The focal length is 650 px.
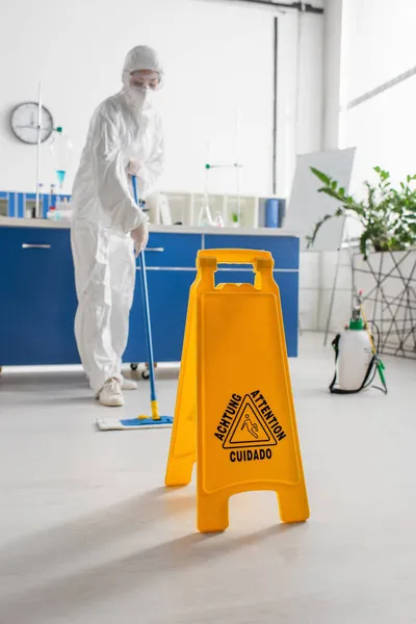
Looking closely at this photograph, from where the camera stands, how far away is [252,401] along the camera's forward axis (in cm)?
136

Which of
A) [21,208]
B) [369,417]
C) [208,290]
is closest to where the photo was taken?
[208,290]

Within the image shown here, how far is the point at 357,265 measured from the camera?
5.47m

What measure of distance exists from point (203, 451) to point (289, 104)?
642cm

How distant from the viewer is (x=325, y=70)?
7.18 metres

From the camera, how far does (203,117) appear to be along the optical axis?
6781mm

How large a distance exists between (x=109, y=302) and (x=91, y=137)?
703 mm

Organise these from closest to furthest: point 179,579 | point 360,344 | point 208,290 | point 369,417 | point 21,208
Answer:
point 179,579 < point 208,290 < point 369,417 < point 360,344 < point 21,208

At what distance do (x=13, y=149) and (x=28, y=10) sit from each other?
4.44 feet

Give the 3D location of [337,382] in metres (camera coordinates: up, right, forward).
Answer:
(-0.35, 0.64, 3.23)

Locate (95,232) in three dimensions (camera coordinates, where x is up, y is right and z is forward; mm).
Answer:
(345, -489, 2809)

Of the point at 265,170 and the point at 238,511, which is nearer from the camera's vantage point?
the point at 238,511

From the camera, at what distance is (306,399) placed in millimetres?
2836

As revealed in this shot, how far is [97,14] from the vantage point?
21.3 ft

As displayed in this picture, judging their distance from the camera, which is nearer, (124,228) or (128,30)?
(124,228)

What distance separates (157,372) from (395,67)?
12.8 ft

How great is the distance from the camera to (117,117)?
272 cm

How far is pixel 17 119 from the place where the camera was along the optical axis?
6273 mm

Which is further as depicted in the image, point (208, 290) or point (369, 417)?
point (369, 417)

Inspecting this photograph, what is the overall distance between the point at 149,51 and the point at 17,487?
1865 millimetres

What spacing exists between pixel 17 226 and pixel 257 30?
480cm

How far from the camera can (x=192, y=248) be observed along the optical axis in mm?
3482

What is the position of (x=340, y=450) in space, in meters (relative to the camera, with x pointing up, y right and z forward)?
(-0.42, 0.40, 1.96)
